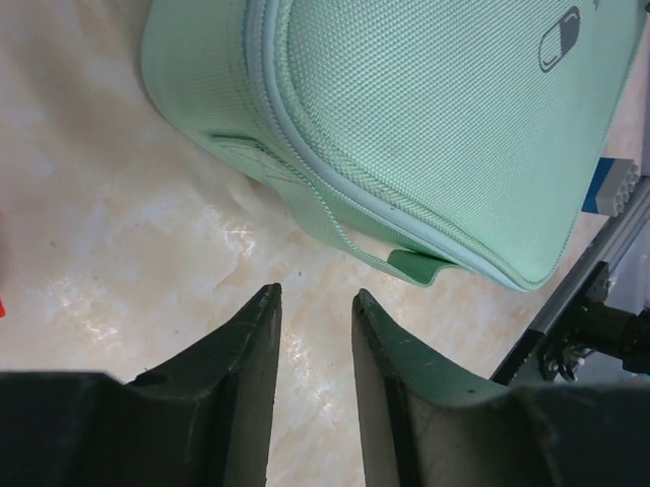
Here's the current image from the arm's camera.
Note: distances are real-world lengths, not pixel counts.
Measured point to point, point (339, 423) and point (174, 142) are 0.23 metres apart.
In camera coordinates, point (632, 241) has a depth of 0.72 metres.
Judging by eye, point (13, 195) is 0.16 metres from the camera.
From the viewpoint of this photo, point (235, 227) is 0.23 metres away.
